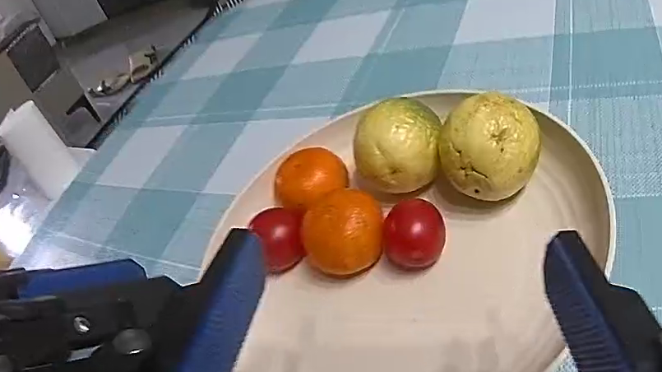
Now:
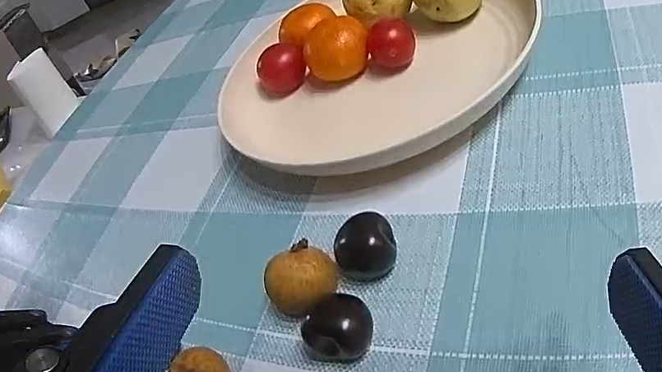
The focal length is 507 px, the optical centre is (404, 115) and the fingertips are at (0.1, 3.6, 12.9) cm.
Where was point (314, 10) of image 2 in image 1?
[318, 161]
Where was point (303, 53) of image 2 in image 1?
[302, 226]
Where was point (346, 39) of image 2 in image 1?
[355, 229]
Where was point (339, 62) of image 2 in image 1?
[345, 258]
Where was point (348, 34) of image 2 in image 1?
[357, 223]
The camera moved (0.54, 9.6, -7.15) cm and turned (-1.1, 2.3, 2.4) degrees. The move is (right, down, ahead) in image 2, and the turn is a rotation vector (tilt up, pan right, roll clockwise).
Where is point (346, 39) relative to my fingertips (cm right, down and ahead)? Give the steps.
In image 1: (355, 229)
Lens distortion: small
With the camera's turn undone = (355, 229) rotated by (1.1, -2.3, -2.4) degrees = (339, 222)
Shift in y = 222 - 39 = 183 px
Pixels from centre = 222 - 115 = 107 px
Depth = (focal length × move down - pixels from centre × move ahead) / shift = (507 × 9.6 - 107 × (-7.15)) / 183 = (4867.2 - (-765.05)) / 183 = 5632.25 / 183 = 30.8 cm
Right of the camera = (x - centre x) × depth / focal length = (346 - 404) × 30.8 / 507 = -3.5 cm
Down from the camera = (y - centre y) × depth / focal length = (39 - 115) × 30.8 / 507 = -4.6 cm
From the fingertips = (right, down, depth) - fingertips = (-3.5, -4.6, 30.8) - (0.1, 3.6, 12.9) = (-3.6, -8.2, 17.9) cm
Between the fingers? no
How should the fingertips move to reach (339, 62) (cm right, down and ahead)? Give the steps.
In image 1: (345, 258)
Lens distortion: small
With the camera's turn undone = (345, 258) rotated by (1.1, -2.3, -2.4) degrees = (330, 251)
Shift in y = 251 - 62 = 189 px
Pixels from centre = 251 - 115 = 136 px
Depth = (focal length × move down - pixels from centre × move ahead) / shift = (507 × 9.6 - 136 × (-7.15)) / 189 = (4867.2 - (-972.4)) / 189 = 5839.6 / 189 = 30.9 cm
Right of the camera = (x - centre x) × depth / focal length = (339 - 404) × 30.9 / 507 = -4.0 cm
Down from the camera = (y - centre y) × depth / focal length = (62 - 115) × 30.9 / 507 = -3.2 cm
From the fingertips = (right, down, depth) - fingertips = (-4.0, -3.2, 30.9) - (0.1, 3.6, 12.9) = (-4.1, -6.8, 18.0) cm
Between the fingers? no
